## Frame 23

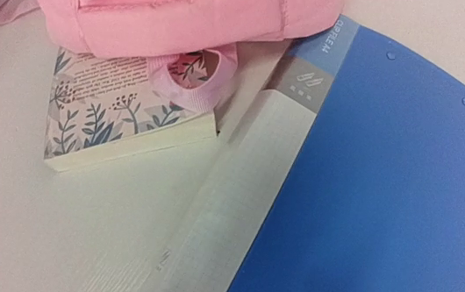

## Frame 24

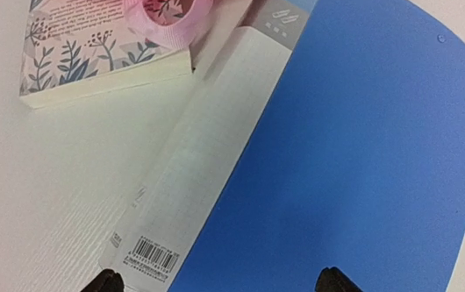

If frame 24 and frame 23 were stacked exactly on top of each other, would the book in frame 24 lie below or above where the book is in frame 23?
above
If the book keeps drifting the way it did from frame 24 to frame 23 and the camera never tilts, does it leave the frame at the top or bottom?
bottom
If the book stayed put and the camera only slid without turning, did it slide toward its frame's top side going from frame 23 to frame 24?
no
